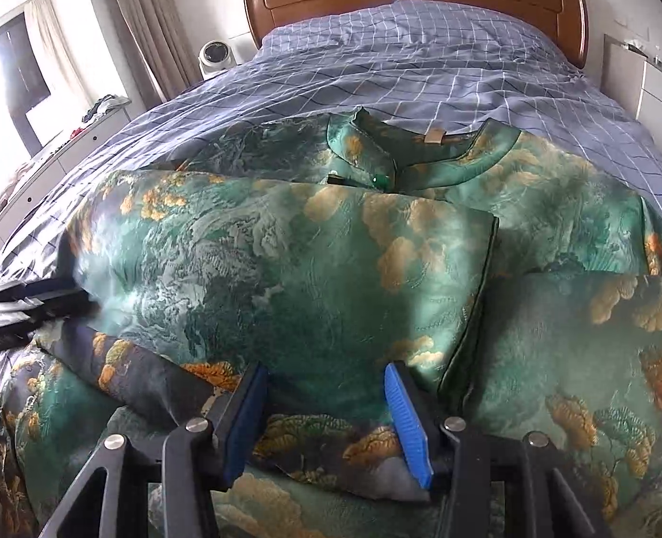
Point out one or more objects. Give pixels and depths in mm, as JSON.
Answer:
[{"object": "large green brocade garment", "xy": [321, 266], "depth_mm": 123}, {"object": "white fan", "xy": [217, 58], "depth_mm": 1528}, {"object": "blue checked sheet", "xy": [425, 70], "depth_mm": 491}]

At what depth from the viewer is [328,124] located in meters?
0.247

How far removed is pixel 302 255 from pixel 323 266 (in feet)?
0.035

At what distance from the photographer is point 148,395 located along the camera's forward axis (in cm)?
10.1

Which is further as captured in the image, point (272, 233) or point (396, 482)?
point (272, 233)

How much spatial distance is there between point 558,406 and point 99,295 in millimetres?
257

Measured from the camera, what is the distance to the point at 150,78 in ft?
4.939

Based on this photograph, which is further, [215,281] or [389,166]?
[389,166]

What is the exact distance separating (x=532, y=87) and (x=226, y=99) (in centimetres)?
64.1

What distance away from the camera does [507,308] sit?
0.341ft

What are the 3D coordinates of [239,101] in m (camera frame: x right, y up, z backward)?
(-0.177, 0.335, -0.496)

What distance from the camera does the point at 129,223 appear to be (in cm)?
16.8

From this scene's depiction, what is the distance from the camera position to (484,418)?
0.079m

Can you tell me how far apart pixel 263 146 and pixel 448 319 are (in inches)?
8.39

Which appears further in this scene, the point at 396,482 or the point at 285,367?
the point at 285,367

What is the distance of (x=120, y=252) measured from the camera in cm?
15.8

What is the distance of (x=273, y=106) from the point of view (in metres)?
0.387

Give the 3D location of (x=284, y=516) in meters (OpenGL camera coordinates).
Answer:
(-0.015, -0.081, -0.070)
